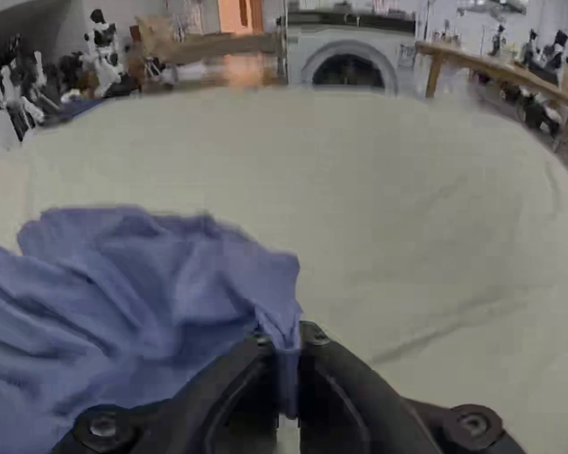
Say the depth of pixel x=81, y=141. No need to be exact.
roughly 541 mm
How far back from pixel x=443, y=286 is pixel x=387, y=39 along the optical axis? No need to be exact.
roughly 609 mm
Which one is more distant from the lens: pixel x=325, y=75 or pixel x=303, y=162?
pixel x=325, y=75
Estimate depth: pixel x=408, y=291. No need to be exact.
roughly 214 mm
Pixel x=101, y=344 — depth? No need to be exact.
roughly 135 mm
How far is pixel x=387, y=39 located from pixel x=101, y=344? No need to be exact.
roughly 1251 mm
